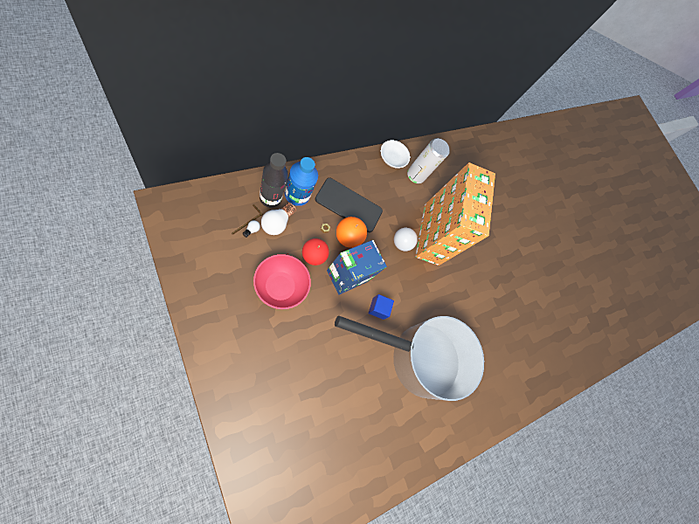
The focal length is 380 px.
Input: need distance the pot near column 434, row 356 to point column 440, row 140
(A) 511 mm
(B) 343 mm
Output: (A) 511 mm
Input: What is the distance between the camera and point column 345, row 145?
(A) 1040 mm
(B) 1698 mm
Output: (B) 1698 mm
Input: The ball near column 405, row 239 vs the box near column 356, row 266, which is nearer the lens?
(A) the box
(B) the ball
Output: (A) the box
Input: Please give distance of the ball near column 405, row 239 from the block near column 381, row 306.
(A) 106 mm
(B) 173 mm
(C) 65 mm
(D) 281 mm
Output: (B) 173 mm
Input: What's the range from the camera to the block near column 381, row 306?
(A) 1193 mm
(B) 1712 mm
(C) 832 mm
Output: (C) 832 mm
